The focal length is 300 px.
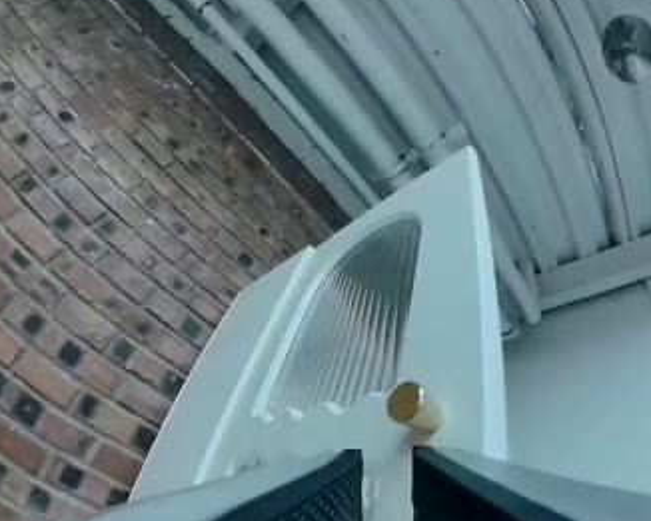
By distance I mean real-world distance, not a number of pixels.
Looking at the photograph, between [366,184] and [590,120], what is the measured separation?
1.00 metres

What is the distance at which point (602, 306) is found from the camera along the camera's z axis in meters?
1.15

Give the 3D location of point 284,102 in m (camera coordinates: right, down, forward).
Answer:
(-0.148, -0.525, 0.987)

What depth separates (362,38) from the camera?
794mm

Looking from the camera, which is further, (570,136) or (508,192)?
(508,192)

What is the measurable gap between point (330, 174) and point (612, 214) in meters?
1.40

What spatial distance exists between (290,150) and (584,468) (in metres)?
1.73

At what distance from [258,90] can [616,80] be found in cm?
140.4

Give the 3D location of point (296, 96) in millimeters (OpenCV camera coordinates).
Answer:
(-111, -548, 988)

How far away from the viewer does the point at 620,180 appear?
39.35 inches

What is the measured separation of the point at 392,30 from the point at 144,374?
1374 mm

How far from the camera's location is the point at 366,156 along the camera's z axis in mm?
1016

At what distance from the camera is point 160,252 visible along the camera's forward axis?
0.67 meters

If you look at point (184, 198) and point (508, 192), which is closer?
point (184, 198)

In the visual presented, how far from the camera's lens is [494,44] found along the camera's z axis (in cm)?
94.7

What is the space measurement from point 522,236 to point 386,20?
3.989 feet

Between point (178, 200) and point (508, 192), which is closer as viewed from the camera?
point (178, 200)

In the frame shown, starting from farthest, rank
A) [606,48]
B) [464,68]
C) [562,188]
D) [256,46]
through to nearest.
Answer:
[562,188] > [464,68] > [256,46] > [606,48]

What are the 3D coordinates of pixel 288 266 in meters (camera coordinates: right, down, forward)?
(-0.062, 0.010, 0.517)

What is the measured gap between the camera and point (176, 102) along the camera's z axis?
84.3 centimetres

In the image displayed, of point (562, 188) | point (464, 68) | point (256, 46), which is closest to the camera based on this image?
point (256, 46)

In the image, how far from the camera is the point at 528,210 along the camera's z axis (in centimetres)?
129.9

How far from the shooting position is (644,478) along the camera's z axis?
548 millimetres
